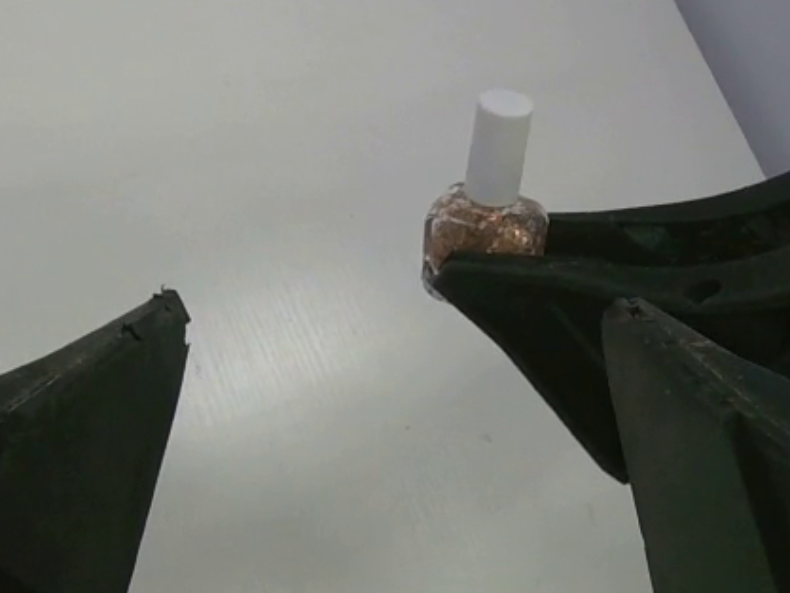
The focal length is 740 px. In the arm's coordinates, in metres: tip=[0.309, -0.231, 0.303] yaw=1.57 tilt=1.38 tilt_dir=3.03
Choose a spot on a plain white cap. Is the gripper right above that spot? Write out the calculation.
Plain white cap: pixel (504, 110)
Where the gripper would land: (135, 487)
Offset right in the picture ≈ 0.034 m
Offset up in the picture ≈ 0.066 m
Picture right, in the arm's axes = (cos(yaw), sin(yaw)) = (cos(1.57), sin(1.57)) = (0.001, 1.000)
Picture up, in the arm's axes = (-sin(yaw), cos(yaw)) = (-1.000, 0.001)
Move = offset right × picture right + offset up × picture up = 0.034 × (0.001, 1.000) + 0.066 × (-1.000, 0.001) = (-0.066, 0.034) m
Goal = tip + move = (0.309, -0.231) + (-0.066, 0.034) = (0.243, -0.197) m
Distance to move = √((-0.066)² + 0.034²) = 0.074 m
Lined up (within 0.02 m)? 0.074 ≥ 0.02, so no
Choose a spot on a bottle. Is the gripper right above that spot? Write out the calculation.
Bottle: pixel (484, 215)
Where the gripper would land: (135, 487)
Offset right in the picture ≈ 0.043 m
Offset up in the picture ≈ 0.049 m
Picture right, in the arm's axes = (cos(yaw), sin(yaw)) = (cos(1.57), sin(1.57)) = (0.001, 1.000)
Picture up, in the arm's axes = (-sin(yaw), cos(yaw)) = (-1.000, 0.001)
Move = offset right × picture right + offset up × picture up = 0.043 × (0.001, 1.000) + 0.049 × (-1.000, 0.001) = (-0.049, 0.043) m
Goal = tip + move = (0.309, -0.231) + (-0.049, 0.043) = (0.260, -0.188) m
Distance to move = √((-0.049)² + 0.043²) = 0.065 m
Lined up (within 0.02 m)? 0.065 ≥ 0.02, so no
